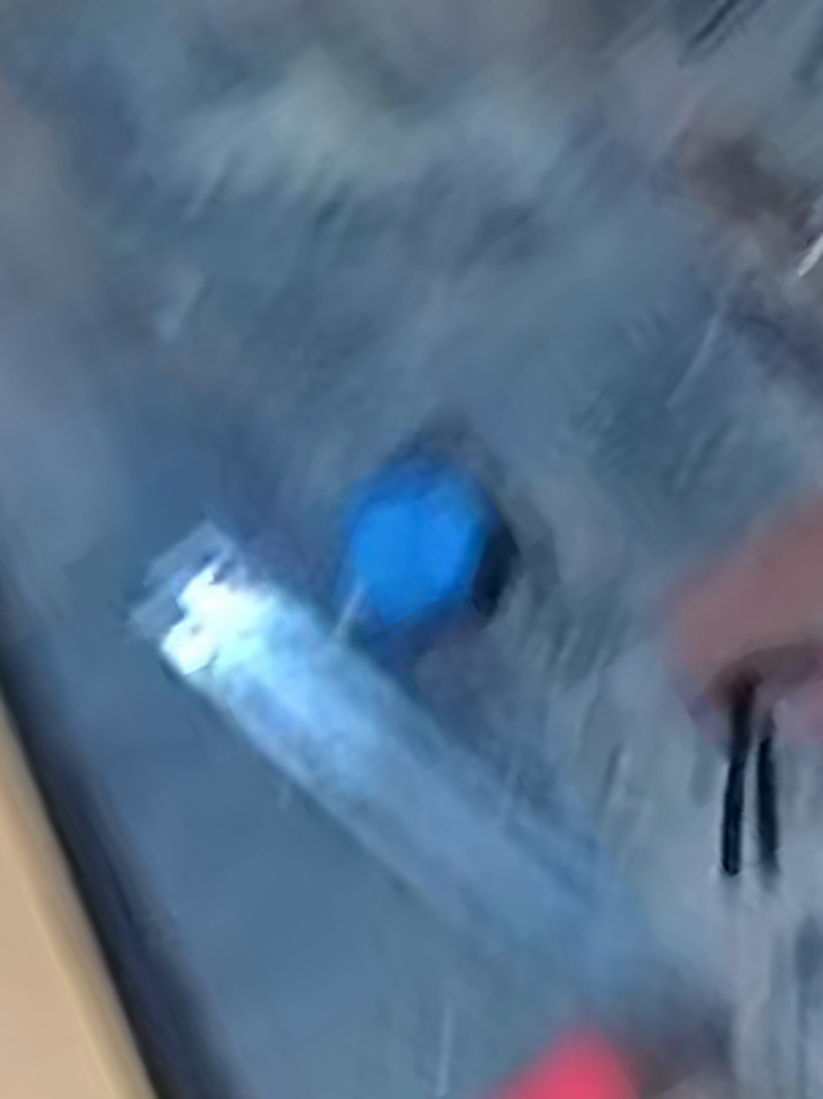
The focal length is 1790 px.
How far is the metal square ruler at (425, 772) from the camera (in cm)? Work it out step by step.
Edges: (151, 564), (649, 996)
Real span ≈ 25.5 cm
Apparent span = √((649 - 151)² + (996 - 564)²) = 659 px
Depth = focal length × real span / apparent span = 1790 × 25.5 / 659 = 69.3 cm
